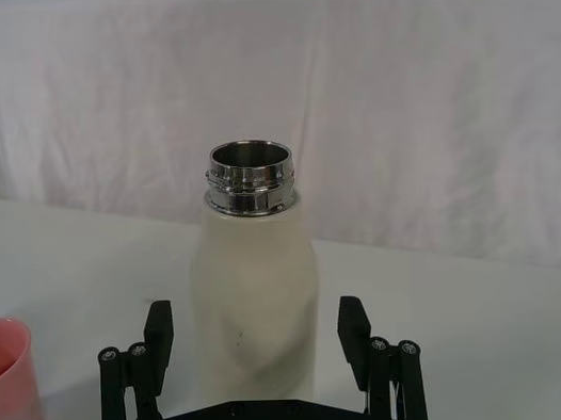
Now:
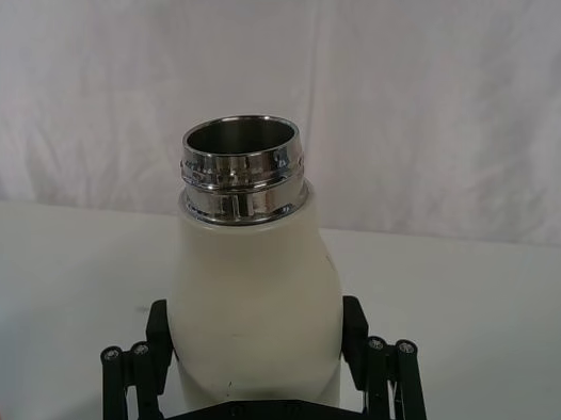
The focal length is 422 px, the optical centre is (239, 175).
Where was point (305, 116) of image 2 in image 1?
[299, 138]
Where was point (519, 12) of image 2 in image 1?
[484, 58]
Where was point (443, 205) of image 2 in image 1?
[418, 222]
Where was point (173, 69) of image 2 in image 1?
[182, 91]
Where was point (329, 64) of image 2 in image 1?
[321, 94]
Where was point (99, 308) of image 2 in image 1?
[111, 299]
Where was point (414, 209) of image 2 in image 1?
[392, 225]
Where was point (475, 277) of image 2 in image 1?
[440, 285]
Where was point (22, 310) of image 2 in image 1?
[42, 299]
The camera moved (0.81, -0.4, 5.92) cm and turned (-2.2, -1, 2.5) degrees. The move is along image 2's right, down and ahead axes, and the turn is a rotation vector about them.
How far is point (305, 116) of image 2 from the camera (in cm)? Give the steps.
Match in image 1: (299, 138)
Lens distortion: small
Without the rotation = (299, 138) rotated by (2.2, 1, -2.5) degrees = (305, 119)
Shift in y = 119 − 116 = 3 px, too small to triangulate
Depth ≈ 49.8 cm
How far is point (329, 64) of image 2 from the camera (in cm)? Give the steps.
Match in image 1: (321, 94)
Lens distortion: small
Without the rotation = (321, 94) rotated by (2.2, 1, -2.5) degrees = (325, 73)
Shift in y = 73 − 64 = 9 px, too small to triangulate
Depth ≈ 46.5 cm
